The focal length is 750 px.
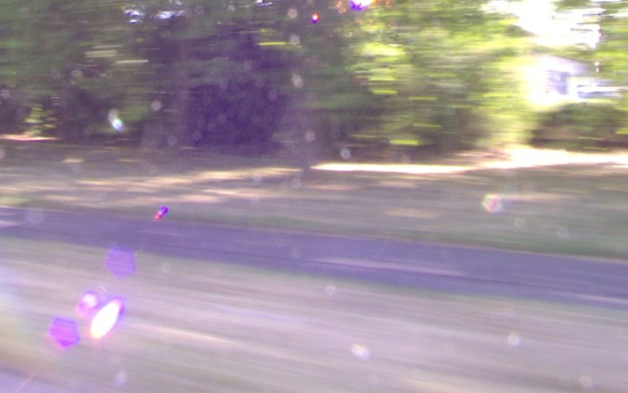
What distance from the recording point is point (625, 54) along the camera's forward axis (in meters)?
21.4

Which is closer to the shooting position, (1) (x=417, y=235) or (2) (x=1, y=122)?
(1) (x=417, y=235)

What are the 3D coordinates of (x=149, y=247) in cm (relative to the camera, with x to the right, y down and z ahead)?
(-197, 58, 892)

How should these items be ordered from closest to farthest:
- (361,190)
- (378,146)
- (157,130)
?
(361,190), (378,146), (157,130)

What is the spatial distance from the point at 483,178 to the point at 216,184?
270 inches

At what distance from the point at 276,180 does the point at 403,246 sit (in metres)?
6.85

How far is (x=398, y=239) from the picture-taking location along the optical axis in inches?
379

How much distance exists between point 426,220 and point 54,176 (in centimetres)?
1062

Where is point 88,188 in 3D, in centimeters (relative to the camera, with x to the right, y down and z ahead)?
(-447, -14, 1464)

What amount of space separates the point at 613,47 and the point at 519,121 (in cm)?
333

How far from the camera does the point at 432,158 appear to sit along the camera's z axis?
23727 millimetres

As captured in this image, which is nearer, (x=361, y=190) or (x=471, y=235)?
(x=471, y=235)

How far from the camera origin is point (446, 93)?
22.8m

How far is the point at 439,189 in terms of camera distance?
1501cm

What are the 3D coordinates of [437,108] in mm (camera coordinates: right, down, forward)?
(3654, -2555, 23035)

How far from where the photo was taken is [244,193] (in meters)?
13.8

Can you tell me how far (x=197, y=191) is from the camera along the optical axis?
1423cm

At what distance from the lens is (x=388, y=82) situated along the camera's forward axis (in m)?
20.1

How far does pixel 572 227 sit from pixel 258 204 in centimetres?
471

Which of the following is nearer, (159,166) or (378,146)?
(159,166)

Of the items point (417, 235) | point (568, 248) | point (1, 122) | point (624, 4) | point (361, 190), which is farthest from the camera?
point (1, 122)

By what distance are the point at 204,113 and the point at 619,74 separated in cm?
1770

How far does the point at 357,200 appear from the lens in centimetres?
1270
